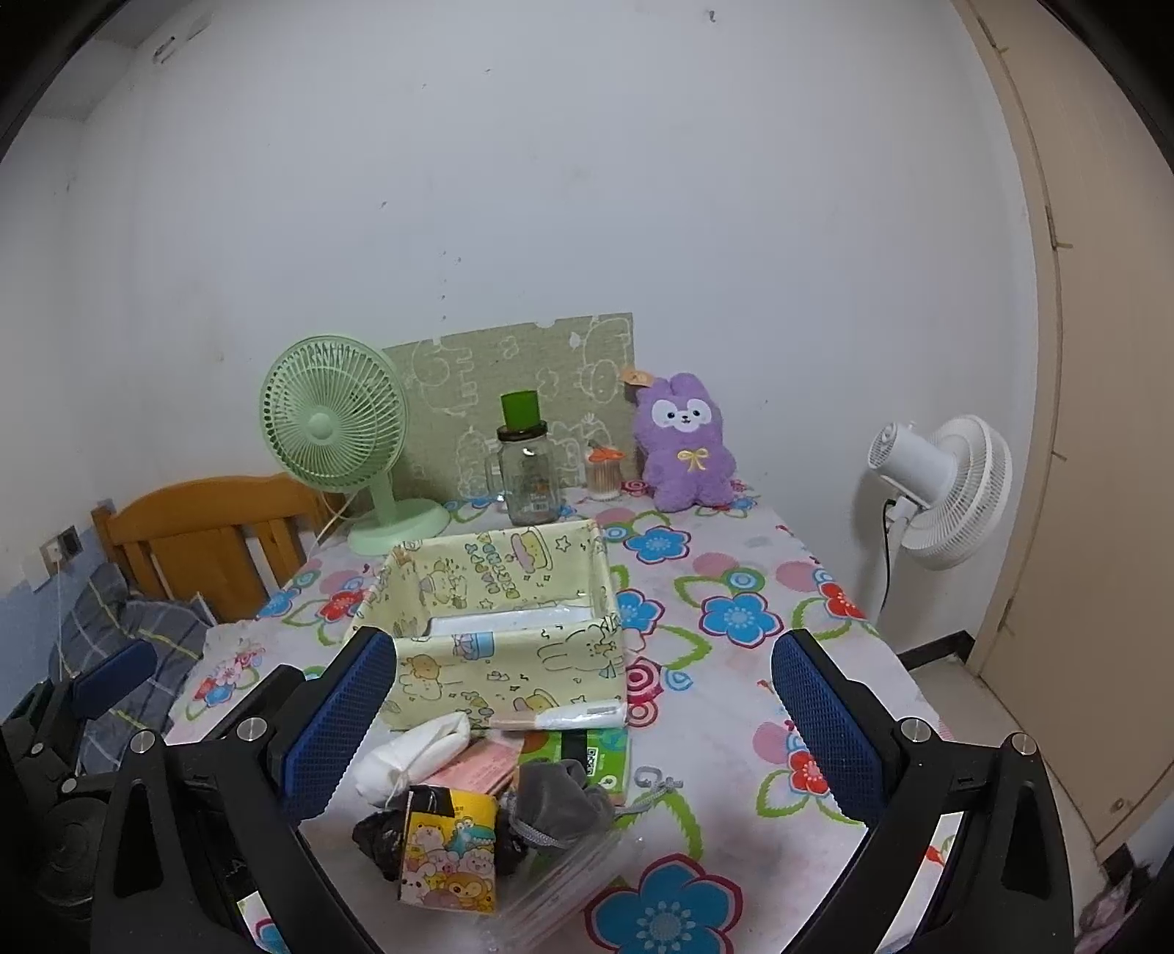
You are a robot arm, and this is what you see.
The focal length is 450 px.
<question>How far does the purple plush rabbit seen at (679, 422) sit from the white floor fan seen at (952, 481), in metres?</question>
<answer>About 0.493 m, straight-line.</answer>
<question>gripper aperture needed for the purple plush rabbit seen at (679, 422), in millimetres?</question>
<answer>117 mm</answer>
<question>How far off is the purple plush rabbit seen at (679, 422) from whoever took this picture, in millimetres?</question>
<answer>638 mm.</answer>
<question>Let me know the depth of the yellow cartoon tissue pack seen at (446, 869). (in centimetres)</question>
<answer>16.7 cm or so.</answer>
